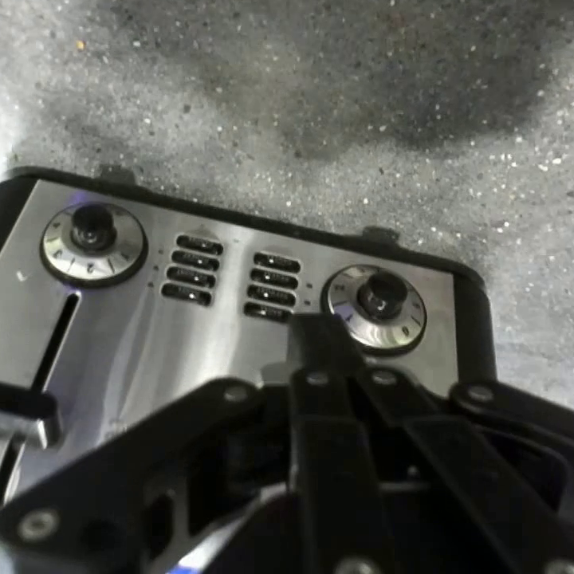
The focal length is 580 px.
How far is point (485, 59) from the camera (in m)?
0.222
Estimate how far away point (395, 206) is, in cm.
29.2
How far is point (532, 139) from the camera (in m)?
0.246
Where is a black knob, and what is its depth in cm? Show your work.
Location: (95, 232)
Endpoints: (93, 203), (93, 252)
Span in the image = 252 − 203 = 49 px
Physical span ≈ 2.2 cm
Depth = focal length × physical span ÷ span in the image = 580 × 2.2 ÷ 49 = 26.0 cm
